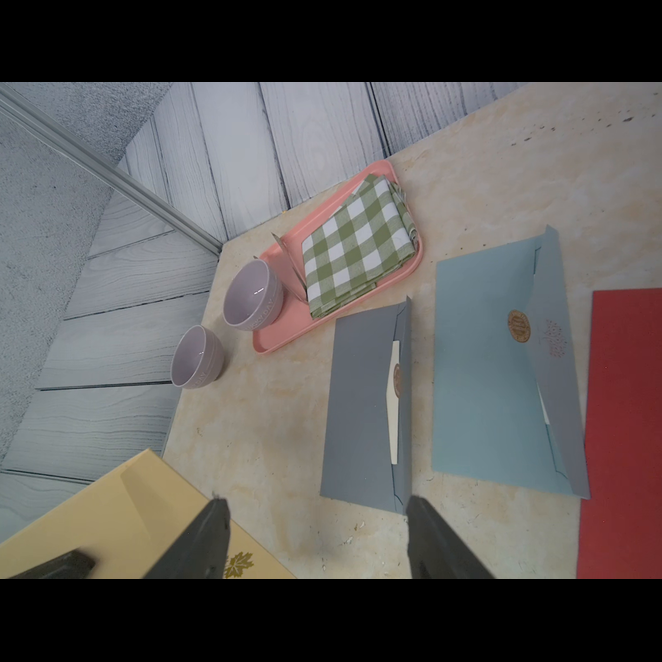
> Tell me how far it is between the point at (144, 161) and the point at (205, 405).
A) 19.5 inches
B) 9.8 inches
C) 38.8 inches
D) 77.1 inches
A
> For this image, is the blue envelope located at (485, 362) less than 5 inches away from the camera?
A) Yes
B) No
B
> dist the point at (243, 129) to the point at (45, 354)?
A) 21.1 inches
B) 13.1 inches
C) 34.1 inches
A
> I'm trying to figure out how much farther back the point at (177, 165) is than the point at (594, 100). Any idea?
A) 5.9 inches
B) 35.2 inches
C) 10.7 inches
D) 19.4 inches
C
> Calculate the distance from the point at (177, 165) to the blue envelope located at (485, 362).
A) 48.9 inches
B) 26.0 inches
B
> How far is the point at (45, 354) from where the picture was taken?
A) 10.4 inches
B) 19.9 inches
B
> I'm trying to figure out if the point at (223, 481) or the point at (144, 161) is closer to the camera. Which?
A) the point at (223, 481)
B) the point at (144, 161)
A
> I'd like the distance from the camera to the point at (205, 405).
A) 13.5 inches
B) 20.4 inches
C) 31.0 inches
B
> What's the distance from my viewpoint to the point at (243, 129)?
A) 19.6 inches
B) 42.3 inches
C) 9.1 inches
A
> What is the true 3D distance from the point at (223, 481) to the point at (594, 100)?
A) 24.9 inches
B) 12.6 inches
A
